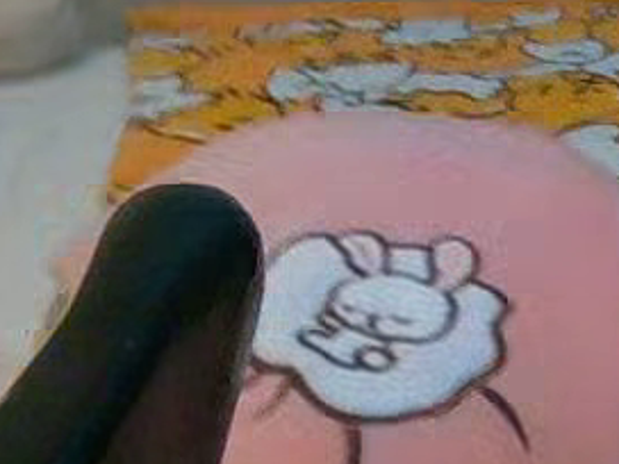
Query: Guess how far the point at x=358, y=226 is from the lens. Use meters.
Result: Depth: 0.288 meters.
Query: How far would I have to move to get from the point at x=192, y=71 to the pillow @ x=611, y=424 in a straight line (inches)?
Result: Looks like 38.5 inches.
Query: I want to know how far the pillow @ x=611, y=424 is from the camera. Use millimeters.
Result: Close to 214 millimeters.
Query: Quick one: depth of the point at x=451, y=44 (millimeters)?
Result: Somewhere near 1189 millimeters.
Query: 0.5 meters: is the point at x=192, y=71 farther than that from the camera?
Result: Yes.
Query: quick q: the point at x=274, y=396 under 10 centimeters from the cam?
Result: No.
